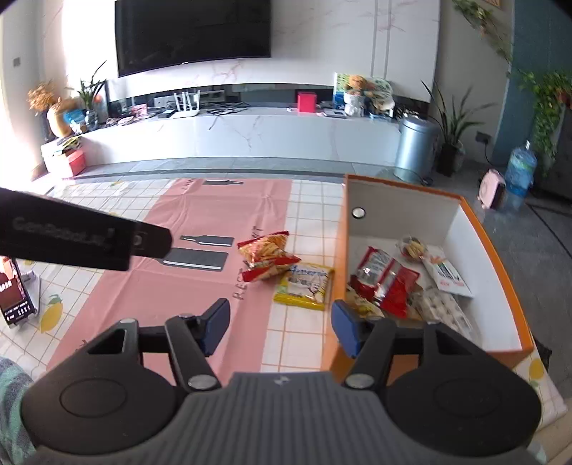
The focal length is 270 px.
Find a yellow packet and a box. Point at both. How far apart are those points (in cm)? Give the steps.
Yellow packet: pixel (302, 286), depth ~ 36.1 cm
Box: pixel (400, 210), depth ~ 42.3 cm
Offset in the image plane ~ 20.6 cm
Depth offset = 42.3 - 36.1 = 6.2 cm
Total distance = sqrt(offset in the image plane**2 + depth offset**2) = sqrt(20.6**2 + 6.2**2) = 21.5 cm
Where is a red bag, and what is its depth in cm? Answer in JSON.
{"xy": [380, 280], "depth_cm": 30.4}
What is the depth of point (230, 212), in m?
0.53
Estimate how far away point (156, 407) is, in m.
0.04
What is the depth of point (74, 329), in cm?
29.6
